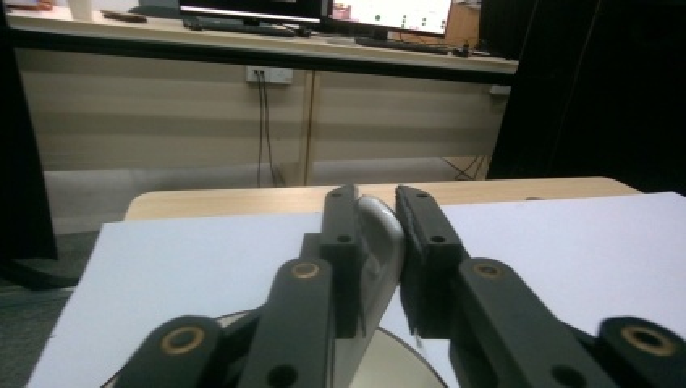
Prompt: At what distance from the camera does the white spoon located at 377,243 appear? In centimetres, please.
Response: About 8.9 centimetres.

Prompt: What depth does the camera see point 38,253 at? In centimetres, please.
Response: About 98.0 centimetres.

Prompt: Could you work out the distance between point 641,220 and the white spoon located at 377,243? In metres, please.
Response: About 0.531 metres.

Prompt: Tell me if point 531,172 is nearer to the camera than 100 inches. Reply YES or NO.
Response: YES.

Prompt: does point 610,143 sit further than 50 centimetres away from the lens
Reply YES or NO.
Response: YES.

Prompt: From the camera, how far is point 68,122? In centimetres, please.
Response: About 114.8 centimetres.

